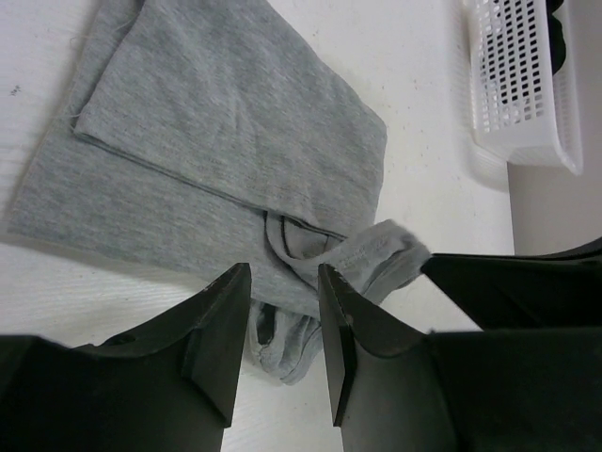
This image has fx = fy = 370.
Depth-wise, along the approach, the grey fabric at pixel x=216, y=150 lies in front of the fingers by 8 centimetres.
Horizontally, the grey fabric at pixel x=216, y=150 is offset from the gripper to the left.
